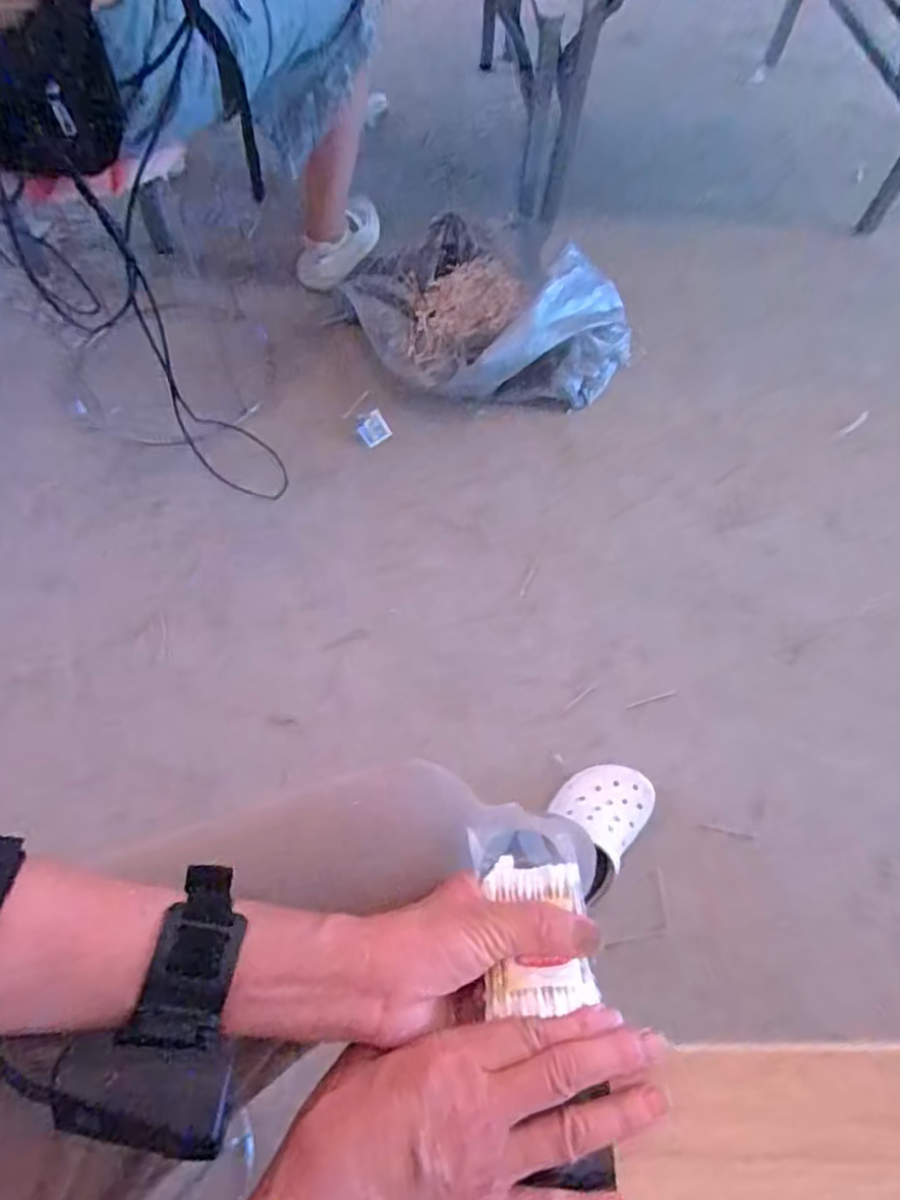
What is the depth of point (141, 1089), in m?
0.26
